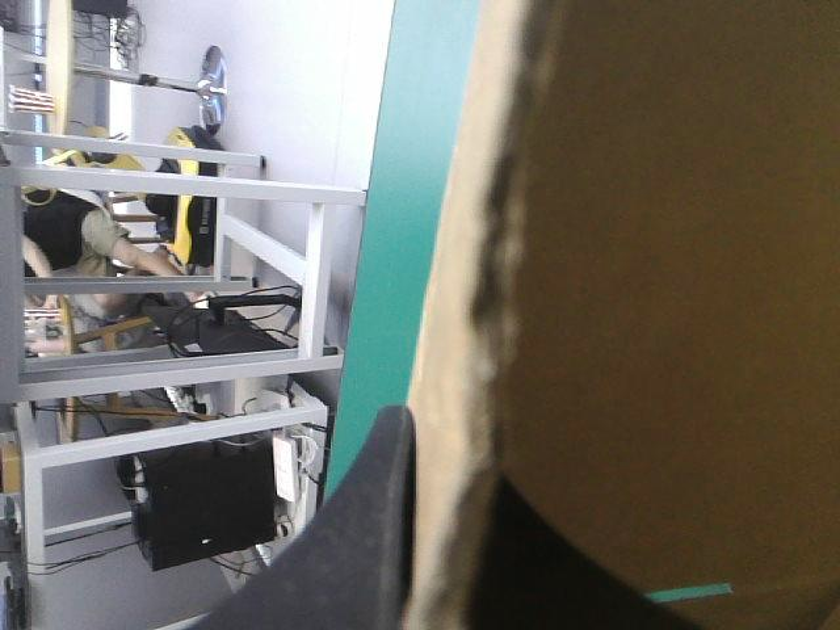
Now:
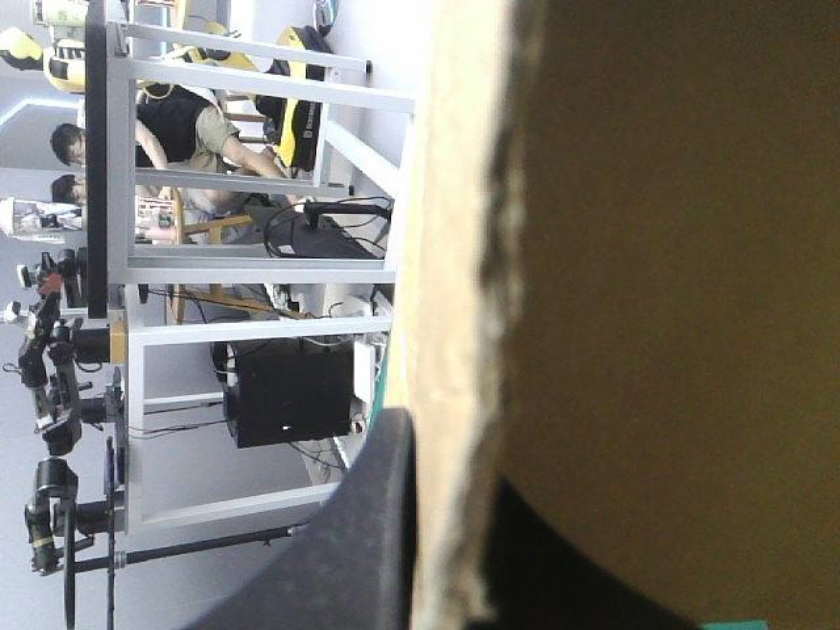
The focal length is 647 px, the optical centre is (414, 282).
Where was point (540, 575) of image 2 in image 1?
on the gripper
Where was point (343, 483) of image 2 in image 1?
on the gripper
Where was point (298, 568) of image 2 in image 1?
on the gripper
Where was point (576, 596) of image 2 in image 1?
on the gripper
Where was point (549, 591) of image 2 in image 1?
on the gripper
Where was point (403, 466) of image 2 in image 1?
on the gripper
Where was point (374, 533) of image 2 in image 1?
on the gripper
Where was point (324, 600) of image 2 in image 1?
on the gripper
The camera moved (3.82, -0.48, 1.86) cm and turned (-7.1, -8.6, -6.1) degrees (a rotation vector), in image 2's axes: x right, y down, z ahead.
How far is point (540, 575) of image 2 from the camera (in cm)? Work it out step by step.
Match in image 1: it moves with the camera, so can't triangulate
Estimated depth ≈ 6.6 cm
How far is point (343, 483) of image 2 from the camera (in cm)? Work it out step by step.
Match in image 1: it moves with the camera, so can't triangulate
Estimated depth ≈ 8.9 cm
